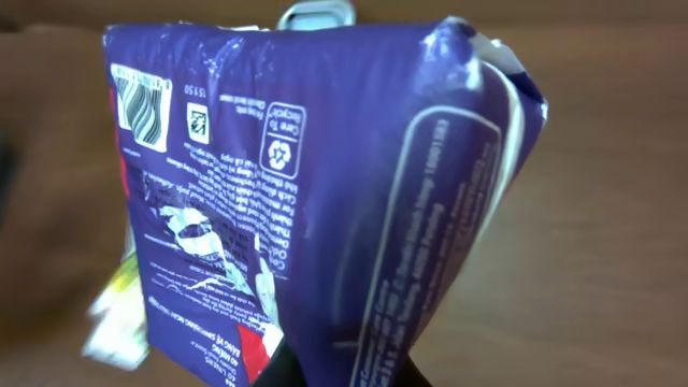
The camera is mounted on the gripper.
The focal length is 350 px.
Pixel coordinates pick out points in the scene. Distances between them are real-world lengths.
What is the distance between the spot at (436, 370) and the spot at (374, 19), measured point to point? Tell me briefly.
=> Straight line: 43.9 cm.
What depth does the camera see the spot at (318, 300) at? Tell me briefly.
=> About 6.6 cm from the camera.
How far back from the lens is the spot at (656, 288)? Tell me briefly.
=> Estimated at 32.2 cm.
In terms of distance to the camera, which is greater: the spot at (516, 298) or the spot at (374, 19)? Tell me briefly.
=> Looks like the spot at (374, 19).
